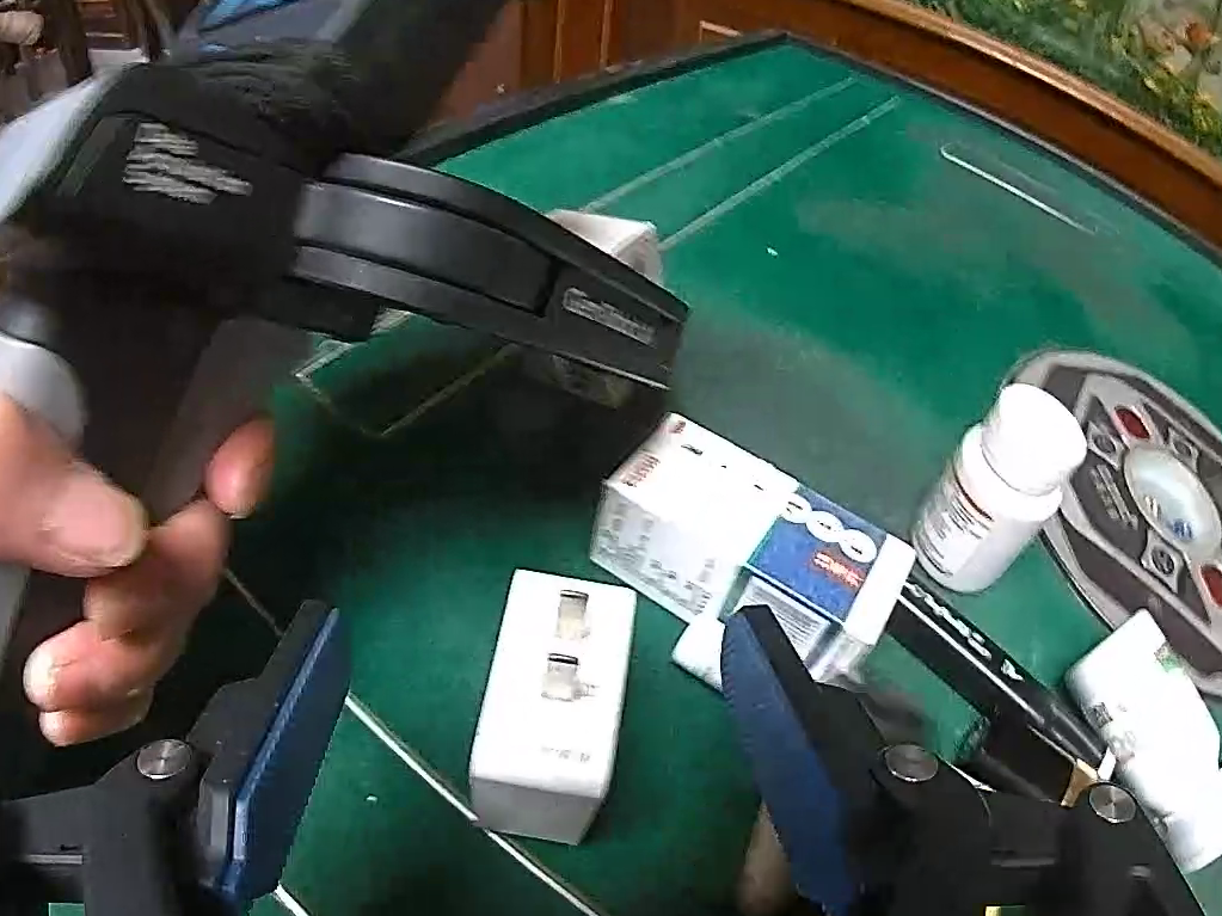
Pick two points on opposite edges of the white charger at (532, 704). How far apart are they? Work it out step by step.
True size ≈ 2.4 cm
Opposite edges: (483, 696), (620, 719)
Apparent size = sqrt((620 - 483)^2 + (719 - 696)^2) = 139 px
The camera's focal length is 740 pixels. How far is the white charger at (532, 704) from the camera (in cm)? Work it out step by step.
Depth = focal length * true size / apparent size = 740 * 2.4 / 139 = 12.8 cm
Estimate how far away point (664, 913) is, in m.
0.131
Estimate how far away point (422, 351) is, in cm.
25.0
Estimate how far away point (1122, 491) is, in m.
0.223
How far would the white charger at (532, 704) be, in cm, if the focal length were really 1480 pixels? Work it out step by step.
Depth = focal length * true size / apparent size = 1480 * 2.4 / 139 = 25.6 cm
